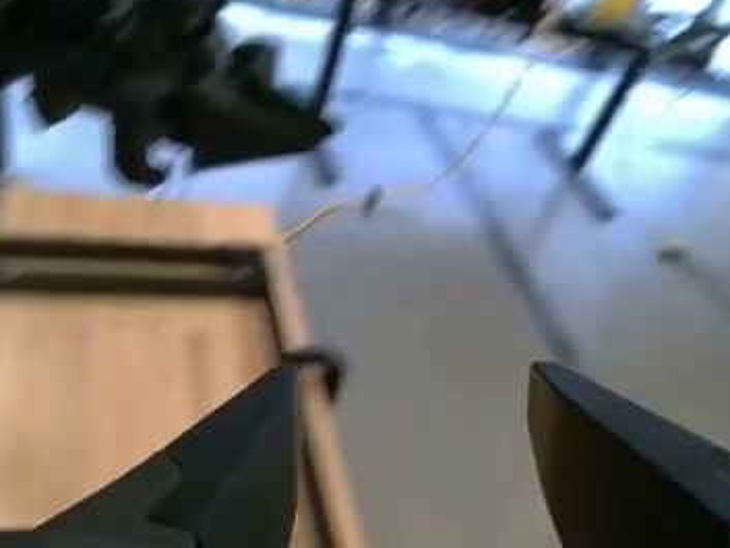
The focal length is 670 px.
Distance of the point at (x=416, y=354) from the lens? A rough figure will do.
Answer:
~2.3 m
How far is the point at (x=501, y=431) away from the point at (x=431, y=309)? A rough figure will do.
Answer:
~0.6 m
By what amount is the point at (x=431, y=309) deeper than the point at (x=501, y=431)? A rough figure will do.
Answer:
~0.4 m
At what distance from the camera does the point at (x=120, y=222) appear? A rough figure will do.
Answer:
~0.8 m
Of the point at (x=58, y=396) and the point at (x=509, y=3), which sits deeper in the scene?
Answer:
the point at (x=509, y=3)
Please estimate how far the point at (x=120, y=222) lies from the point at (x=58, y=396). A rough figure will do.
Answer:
~0.3 m
